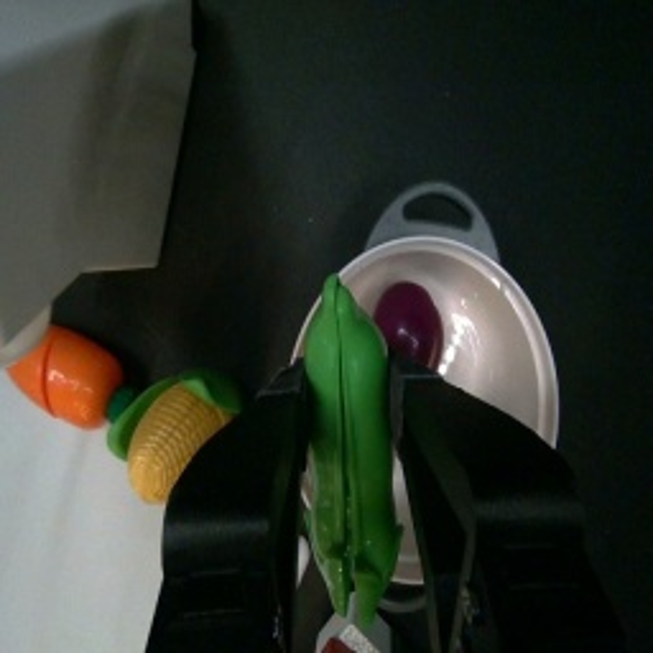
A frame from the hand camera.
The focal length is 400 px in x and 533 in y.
[request] I want to know how far the white pot @ x=460, y=320 is from the camera.
[reply] 0.234 m.
[request] Estimate the distance between the camera and the spot at pixel x=42, y=521.
[reply] 0.280 m.
[request] Estimate depth: the spot at pixel x=368, y=172.
[reply] 0.237 m.
[request] What's the spatial distance between the spot at pixel x=618, y=90 and the white pot @ x=460, y=320?
[reply] 0.130 m.
[request] Give the depth of the spot at pixel x=618, y=90 relative to the camera.
[reply] 0.223 m.
[request] What's the distance from my viewpoint to the spot at pixel x=286, y=159?
[reply] 0.240 m.
[request] From the camera, how far is the spot at pixel x=235, y=215?
[reply] 0.246 m.
